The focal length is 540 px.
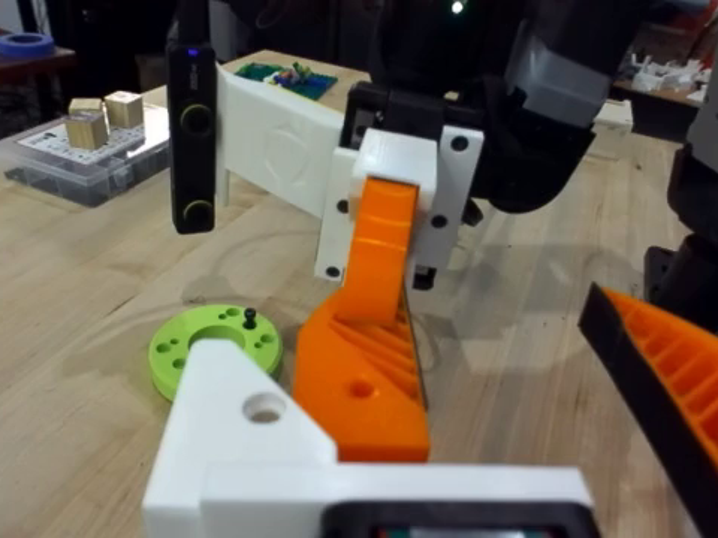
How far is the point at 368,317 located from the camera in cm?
14.8

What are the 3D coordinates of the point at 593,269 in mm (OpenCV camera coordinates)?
(222, 1, 528)

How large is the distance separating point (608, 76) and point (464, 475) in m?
0.231

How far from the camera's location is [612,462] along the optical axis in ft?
1.137

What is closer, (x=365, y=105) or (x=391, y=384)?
(x=391, y=384)

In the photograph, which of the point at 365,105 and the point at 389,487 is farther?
the point at 365,105

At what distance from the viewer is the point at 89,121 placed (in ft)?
1.726

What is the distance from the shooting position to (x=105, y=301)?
1.351 feet

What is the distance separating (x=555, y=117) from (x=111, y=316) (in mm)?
327

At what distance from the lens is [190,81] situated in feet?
0.770

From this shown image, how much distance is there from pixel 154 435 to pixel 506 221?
1.356ft

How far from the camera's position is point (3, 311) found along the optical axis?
15.34 inches

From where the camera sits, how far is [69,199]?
526mm

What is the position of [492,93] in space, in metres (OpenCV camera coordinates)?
(0.064, -0.084, 0.266)

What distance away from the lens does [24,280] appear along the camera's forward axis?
0.420 metres

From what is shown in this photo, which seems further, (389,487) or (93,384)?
(93,384)

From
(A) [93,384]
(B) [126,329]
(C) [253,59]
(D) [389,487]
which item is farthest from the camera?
(C) [253,59]

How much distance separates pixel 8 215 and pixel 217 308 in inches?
10.13

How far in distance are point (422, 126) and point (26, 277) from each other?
36.6 centimetres

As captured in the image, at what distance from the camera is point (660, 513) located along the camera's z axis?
32.2 centimetres

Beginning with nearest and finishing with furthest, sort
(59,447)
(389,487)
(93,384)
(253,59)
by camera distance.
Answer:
1. (389,487)
2. (59,447)
3. (93,384)
4. (253,59)

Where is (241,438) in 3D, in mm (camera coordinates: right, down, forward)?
(-21, 31, 97)

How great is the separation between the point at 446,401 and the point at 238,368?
0.913 ft
